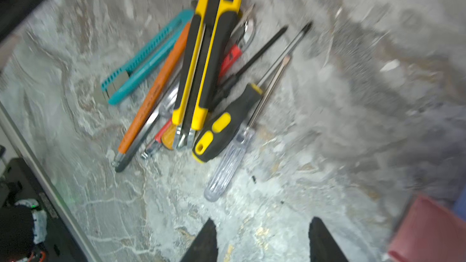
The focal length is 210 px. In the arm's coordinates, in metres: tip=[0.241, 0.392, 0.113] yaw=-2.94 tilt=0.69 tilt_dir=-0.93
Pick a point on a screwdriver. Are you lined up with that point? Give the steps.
Screwdriver: pixel (222, 127)
Going straight down, the gripper lands at: (295, 187)
Gap right in the image ≈ -0.060 m
Gap up in the image ≈ 0.050 m
Image right, in the arm's axes = (cos(yaw), sin(yaw)) = (cos(-2.94), sin(-2.94)) = (-0.980, -0.200)
Image up, in the arm's axes = (-sin(yaw), cos(yaw)) = (0.200, -0.980)
Move = gap right × image right + gap up × image up = -0.060 × (-0.980, -0.200) + 0.050 × (0.200, -0.980) = (0.069, -0.037) m
New position = tip + move = (0.241, 0.392) + (0.069, -0.037) = (0.310, 0.355) m
Length of the move = √(0.069² + (-0.037)²) = 0.078 m
Lined up (within 0.02 m)? 0.078 ≥ 0.02, so no
